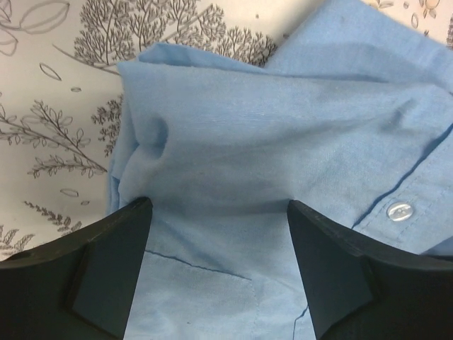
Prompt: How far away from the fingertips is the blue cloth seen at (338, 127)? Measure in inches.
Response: 2.8 in

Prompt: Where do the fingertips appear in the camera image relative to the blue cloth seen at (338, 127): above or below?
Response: below

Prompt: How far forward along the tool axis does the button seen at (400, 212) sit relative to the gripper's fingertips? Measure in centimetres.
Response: 0.7 cm

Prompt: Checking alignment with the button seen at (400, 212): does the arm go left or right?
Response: right

